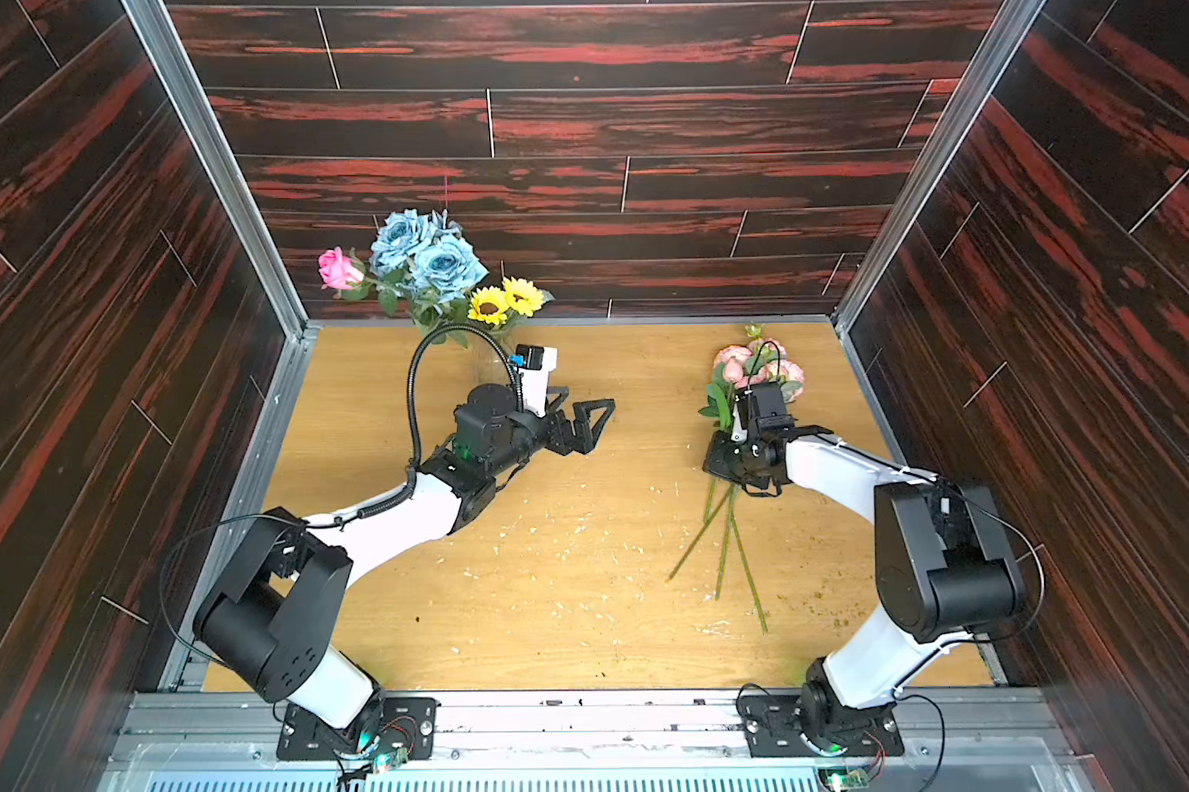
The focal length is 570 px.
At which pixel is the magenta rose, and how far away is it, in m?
(338, 271), 0.744 m
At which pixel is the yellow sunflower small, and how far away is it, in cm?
(524, 296), 96.2 cm
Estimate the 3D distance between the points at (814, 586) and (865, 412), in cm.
38.0
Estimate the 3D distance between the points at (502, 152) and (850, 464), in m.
0.696
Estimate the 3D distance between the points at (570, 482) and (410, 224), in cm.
49.8
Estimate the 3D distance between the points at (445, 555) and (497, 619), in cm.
13.0
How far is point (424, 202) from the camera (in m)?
1.008
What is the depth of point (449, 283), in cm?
78.7
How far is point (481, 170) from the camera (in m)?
0.968
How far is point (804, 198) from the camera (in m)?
1.020
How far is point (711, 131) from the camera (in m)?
0.917
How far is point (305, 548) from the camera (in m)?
0.489
